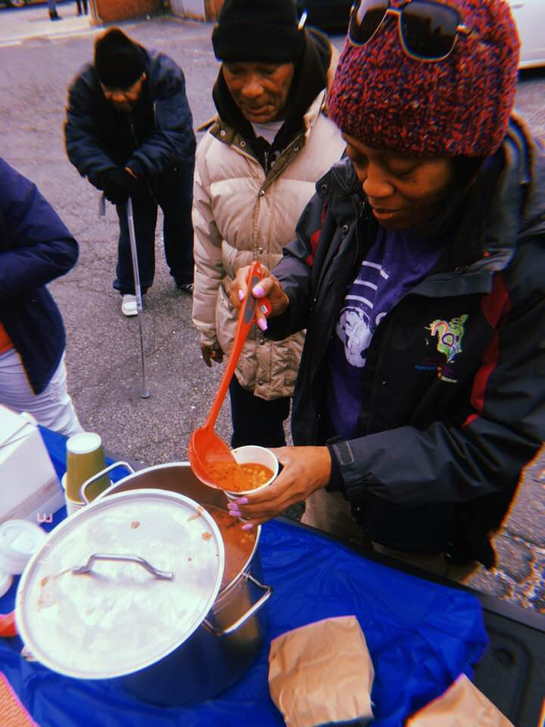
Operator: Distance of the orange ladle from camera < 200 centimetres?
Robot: Yes.
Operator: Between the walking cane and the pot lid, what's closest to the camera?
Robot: pot lid
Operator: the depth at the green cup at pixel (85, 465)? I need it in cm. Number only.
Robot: 121.2
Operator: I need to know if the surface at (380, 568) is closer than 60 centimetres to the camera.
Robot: No.
